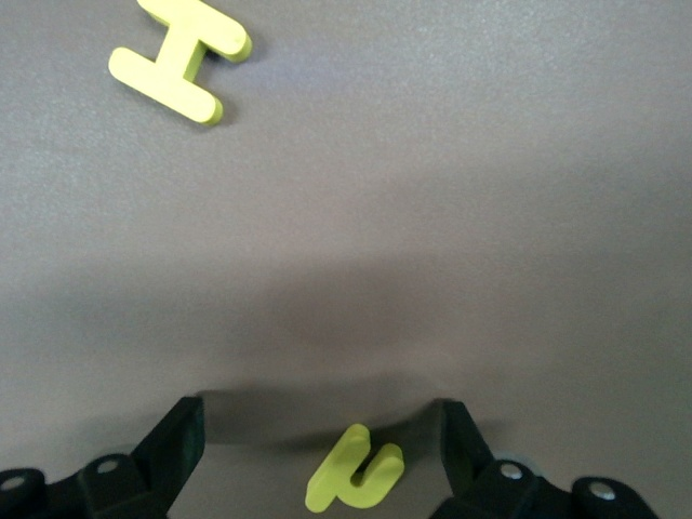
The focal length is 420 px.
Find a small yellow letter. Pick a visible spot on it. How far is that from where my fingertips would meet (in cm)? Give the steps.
Where the fingertips would meet: pixel (323, 422), depth ≈ 16.4 cm
Small yellow letter: pixel (350, 470), depth ≈ 13.9 cm
Ahead = object depth - fingertip depth = 13.9 - 16.4 = -2.5 cm
Right of the fingertips ≈ 1.1 cm
Down from the fingertips ≈ 0.7 cm
Total distance = √(ahead² + right² + down²) = √((-2.5)² + 1.1² + 0.7²) = 2.8 cm
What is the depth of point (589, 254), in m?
0.130
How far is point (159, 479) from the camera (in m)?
0.117
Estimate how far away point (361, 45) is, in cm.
11.8
